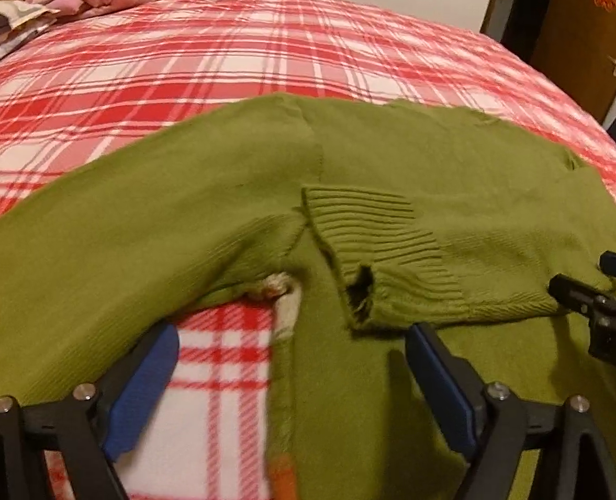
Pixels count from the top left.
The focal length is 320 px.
Which sits further from the lens, the green sweater at (404, 174) or point (474, 107)? point (474, 107)
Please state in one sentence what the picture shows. The picture shows a green knitted garment spread on red and white plaid fabric, with black and blue gripper fingers in the foreground.
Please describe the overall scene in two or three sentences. A green knitted garment with a ribbed cuff lies on a surface covered with red and white plaid fabric. Black gripper fingers with blue pads reach in from the lower part of the view, and another dark mechanical part is visible at the right edge. Some folded or piled fabric can be seen in the upper left corner, and a brown surface is visible in the upper right.
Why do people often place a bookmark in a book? A bookmark allows a reader to find the page where they stopped reading.
Report the depth value at point (346, 391). Give it in millimetres. 102
